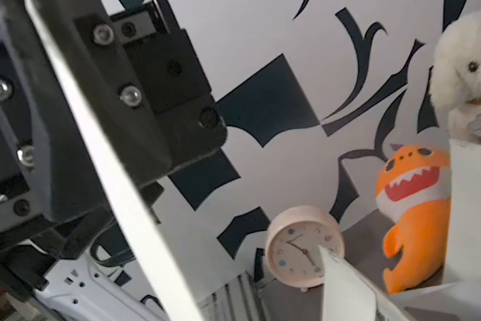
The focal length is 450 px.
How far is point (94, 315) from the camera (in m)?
0.49
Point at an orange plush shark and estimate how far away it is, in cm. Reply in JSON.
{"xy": [413, 185], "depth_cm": 64.4}
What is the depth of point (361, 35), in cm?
73.9
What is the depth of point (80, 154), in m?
0.12
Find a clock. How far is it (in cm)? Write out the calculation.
Location: (302, 230)
Opposite edges: (277, 278), (327, 212)
Size in the image = √((327 − 277)² + (278 − 212)²) = 83 px
Physical size ≈ 13.6 cm
Depth = focal length × physical size ÷ size in the image = 450 × 13.6 ÷ 83 = 73.7 cm
